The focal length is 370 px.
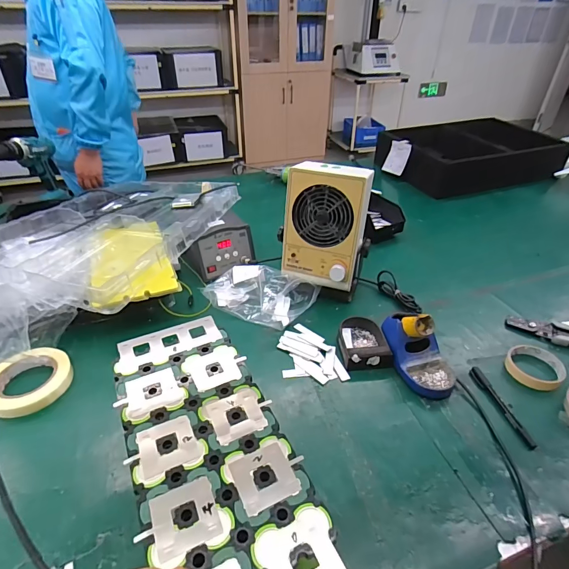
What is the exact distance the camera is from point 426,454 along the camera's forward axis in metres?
0.48

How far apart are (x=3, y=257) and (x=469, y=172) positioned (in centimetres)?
113.5

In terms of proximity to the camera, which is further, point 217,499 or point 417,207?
point 417,207

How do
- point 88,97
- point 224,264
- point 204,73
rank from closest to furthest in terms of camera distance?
1. point 224,264
2. point 88,97
3. point 204,73

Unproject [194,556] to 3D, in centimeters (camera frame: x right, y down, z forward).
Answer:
(-6.7, 20.2, 27.5)

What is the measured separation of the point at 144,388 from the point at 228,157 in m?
2.61

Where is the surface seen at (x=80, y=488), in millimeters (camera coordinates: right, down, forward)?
(-248, 248, 450)

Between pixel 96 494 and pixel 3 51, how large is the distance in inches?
106.77

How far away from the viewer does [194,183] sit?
0.91 metres

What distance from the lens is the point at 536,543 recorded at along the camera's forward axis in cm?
40.4

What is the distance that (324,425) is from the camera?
0.52m

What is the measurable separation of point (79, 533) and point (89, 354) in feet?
0.93

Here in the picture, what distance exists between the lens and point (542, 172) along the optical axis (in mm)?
1159

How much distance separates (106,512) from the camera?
0.43 metres

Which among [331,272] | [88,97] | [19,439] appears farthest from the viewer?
[88,97]

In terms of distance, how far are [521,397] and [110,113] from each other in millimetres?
1360

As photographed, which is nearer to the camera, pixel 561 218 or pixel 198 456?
pixel 198 456

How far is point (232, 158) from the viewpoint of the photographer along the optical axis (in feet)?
9.14

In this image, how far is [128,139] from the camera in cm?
135.0

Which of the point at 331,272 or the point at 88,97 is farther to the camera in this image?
the point at 88,97

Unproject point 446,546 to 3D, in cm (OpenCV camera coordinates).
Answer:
(17.5, 28.3, 39.9)

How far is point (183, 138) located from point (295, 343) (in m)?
2.37

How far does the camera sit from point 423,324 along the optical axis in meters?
0.57
